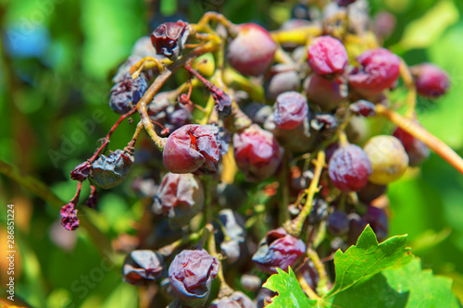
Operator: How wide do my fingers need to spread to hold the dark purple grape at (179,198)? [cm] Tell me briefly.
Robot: About 1.2 cm.
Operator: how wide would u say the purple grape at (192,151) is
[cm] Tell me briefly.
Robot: Around 1.3 cm across.
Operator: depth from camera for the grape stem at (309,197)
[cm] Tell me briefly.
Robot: 18.0 cm.
